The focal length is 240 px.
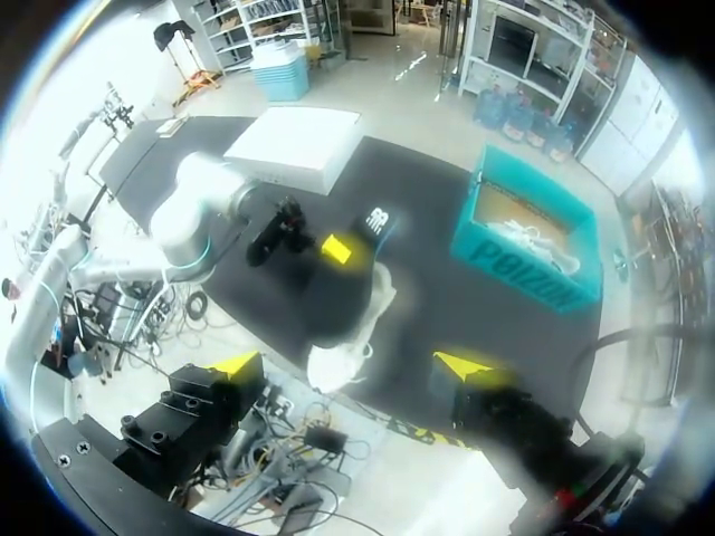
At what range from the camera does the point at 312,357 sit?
45.4 centimetres

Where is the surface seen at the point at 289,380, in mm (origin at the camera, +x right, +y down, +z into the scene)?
(-303, 547, 1065)

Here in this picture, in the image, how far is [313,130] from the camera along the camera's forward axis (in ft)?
2.016

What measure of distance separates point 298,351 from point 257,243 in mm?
290

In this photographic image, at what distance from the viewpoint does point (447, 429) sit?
412 mm

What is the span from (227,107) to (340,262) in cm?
339.9

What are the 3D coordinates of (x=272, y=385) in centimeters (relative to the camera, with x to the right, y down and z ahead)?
(-39.6, 58.1, 104.6)

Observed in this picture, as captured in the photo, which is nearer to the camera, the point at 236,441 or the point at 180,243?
the point at 180,243

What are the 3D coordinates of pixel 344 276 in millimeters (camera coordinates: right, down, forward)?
(-8, 8, 320)

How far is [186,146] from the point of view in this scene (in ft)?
2.833

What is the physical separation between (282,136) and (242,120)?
1.560ft

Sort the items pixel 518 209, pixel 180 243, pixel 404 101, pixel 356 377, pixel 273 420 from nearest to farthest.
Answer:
1. pixel 180 243
2. pixel 356 377
3. pixel 518 209
4. pixel 273 420
5. pixel 404 101

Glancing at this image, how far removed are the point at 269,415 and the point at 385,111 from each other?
2.587 m

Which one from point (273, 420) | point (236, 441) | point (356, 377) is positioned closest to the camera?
point (356, 377)

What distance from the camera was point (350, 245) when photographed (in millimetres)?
335

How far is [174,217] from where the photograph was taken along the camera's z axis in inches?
11.65

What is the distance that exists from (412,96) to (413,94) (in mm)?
65

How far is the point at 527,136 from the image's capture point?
158.3cm

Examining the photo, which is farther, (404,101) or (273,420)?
(404,101)

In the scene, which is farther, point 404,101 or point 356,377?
point 404,101

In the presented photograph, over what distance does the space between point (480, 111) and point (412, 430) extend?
2.639m

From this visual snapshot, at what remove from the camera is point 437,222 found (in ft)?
1.898

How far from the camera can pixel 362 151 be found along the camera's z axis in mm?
688
